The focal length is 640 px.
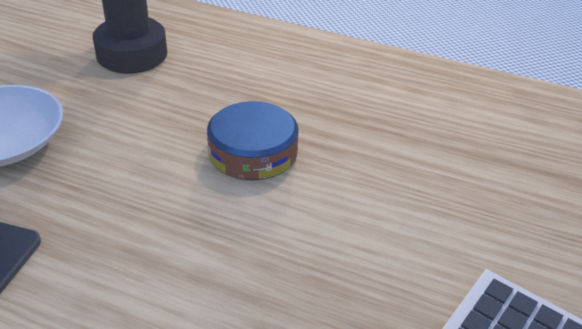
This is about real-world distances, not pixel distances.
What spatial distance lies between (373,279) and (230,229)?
0.13m

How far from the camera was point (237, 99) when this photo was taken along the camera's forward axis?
68.6cm

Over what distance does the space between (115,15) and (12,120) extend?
0.507 ft

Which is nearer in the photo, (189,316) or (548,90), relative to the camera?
(189,316)

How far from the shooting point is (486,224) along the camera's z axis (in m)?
0.55

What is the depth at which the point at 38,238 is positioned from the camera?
51.4cm

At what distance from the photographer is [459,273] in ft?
1.67

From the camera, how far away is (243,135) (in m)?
0.58

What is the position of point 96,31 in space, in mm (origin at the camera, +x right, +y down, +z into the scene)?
(-218, -149, 719)

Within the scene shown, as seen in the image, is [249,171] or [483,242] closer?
[483,242]

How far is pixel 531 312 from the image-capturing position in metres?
0.46

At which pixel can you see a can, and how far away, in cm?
(252, 140), 57.5 cm

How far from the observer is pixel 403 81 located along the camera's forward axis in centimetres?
72.3

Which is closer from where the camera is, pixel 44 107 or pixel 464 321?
pixel 464 321

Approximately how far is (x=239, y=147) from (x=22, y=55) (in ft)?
1.10

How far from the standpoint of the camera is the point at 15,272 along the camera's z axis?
0.49m

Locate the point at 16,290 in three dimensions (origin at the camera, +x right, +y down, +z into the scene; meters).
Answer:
(-0.206, 0.095, 0.483)

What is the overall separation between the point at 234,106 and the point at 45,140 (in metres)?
0.17
